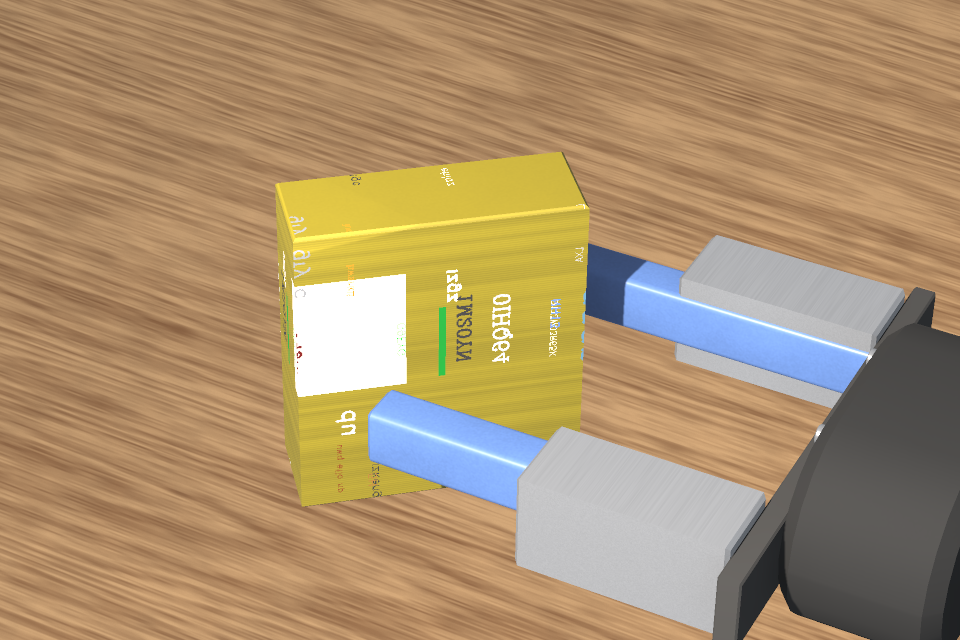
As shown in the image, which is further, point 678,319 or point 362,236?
point 678,319

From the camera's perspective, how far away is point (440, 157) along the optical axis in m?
2.23

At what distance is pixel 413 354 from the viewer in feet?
2.23

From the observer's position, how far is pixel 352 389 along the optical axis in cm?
68.2

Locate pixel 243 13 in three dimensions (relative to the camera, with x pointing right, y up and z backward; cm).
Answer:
(-20.6, 26.7, -233.6)

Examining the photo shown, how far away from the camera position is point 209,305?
7.030 ft

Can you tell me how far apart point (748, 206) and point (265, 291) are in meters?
0.40

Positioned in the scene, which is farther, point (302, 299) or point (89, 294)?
point (89, 294)

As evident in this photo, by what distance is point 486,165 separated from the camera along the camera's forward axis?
680mm

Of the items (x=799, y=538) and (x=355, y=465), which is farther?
(x=355, y=465)

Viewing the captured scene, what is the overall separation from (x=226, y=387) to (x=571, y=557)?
4.857ft

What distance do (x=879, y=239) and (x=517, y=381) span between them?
1.51 metres

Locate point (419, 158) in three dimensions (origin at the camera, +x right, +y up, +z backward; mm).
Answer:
(-50, 134, -2232)

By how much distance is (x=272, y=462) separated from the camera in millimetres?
2050

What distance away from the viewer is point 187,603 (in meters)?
1.98

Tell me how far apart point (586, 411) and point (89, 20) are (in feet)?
1.96

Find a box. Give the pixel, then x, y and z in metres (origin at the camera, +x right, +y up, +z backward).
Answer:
(427, 307), at (-0.013, 0.003, -0.672)

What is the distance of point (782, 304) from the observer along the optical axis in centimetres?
68.2
